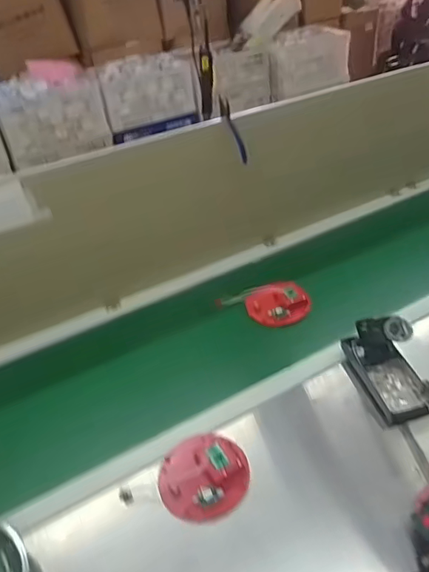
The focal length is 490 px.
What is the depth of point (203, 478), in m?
0.65
